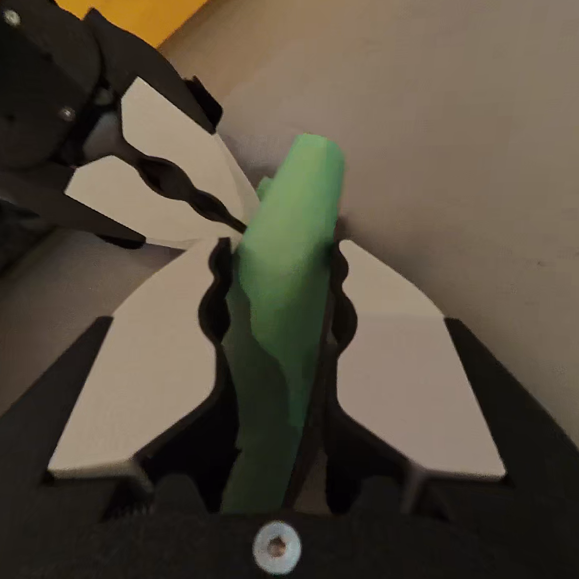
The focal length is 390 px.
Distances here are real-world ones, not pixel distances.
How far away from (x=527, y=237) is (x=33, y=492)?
0.505ft

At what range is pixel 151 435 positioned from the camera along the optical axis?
0.218ft

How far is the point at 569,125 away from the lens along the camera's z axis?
5.63 inches

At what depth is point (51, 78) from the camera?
161mm

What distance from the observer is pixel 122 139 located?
17.2 cm

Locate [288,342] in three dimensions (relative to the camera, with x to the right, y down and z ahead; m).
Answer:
(-0.001, 0.018, 0.135)

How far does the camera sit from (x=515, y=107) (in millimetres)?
155

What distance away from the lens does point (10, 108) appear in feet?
0.530

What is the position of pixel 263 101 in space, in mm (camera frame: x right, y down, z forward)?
(-16, -116, 237)

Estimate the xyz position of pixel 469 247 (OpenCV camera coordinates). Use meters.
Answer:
(0.068, -0.016, 0.149)

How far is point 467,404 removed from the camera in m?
0.074

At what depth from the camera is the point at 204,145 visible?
17.6cm

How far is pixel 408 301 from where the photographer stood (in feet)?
0.322
